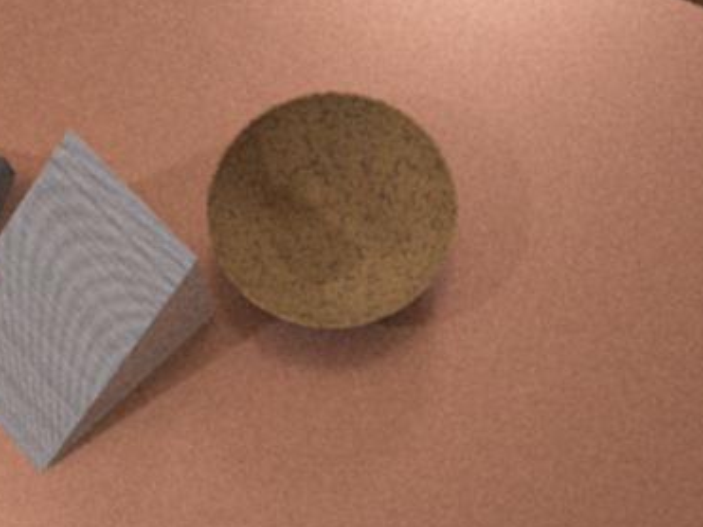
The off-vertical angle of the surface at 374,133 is 36 degrees.
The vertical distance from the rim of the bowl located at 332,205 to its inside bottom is 48 millimeters.
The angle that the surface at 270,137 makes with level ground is 57 degrees.
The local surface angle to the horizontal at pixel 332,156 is 44 degrees.
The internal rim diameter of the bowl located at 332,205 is 143 millimeters.
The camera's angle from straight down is 18 degrees.
